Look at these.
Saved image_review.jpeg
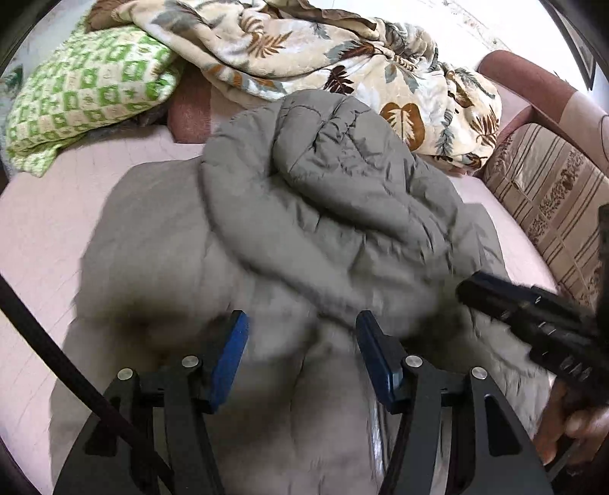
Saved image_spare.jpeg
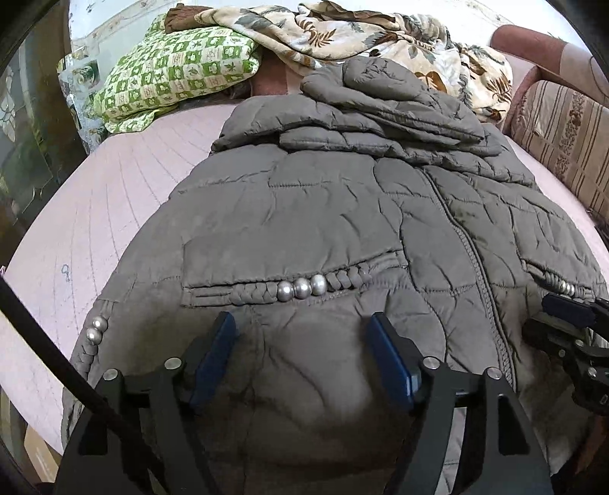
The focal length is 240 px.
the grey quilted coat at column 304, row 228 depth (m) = 0.151
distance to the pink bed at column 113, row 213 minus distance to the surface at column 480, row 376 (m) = 0.165
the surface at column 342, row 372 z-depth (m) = 0.091
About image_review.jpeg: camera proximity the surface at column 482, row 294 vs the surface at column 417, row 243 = surface at column 482, row 294
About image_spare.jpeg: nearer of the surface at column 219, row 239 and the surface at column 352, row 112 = surface at column 219, row 239
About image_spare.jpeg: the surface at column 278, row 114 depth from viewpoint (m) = 0.237
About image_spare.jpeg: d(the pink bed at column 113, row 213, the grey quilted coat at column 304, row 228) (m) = 0.258
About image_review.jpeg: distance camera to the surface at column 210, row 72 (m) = 0.278
